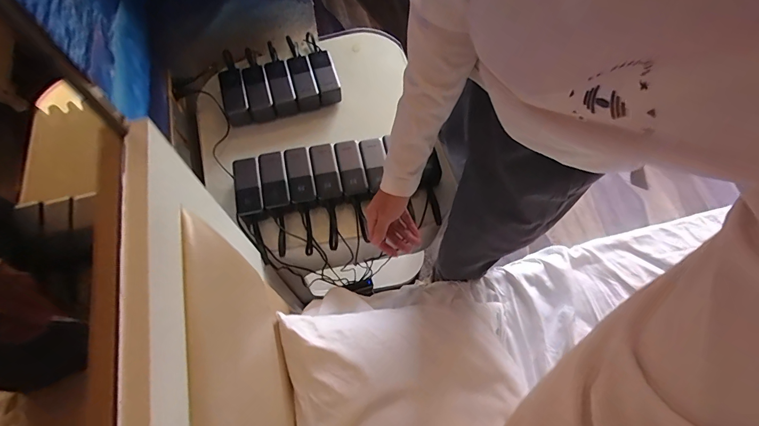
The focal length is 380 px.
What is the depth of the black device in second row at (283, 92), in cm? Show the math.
Edges: (274, 61), (288, 116)
Real span ~ 13.5 cm
Span in the image = sqrt((288 - 274)**2 + (116 - 61)**2) = 57 px
Depth = focal length * real span / span in the image = 380 * 13.5 / 57 = 90.0 cm
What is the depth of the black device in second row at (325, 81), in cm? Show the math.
Edges: (318, 51), (333, 104)
Real span ~ 13.4 cm
Span in the image = sqrt((333 - 318)**2 + (104 - 51)**2) = 55 px
Depth = focal length * real span / span in the image = 380 * 13.4 / 55 = 92.6 cm
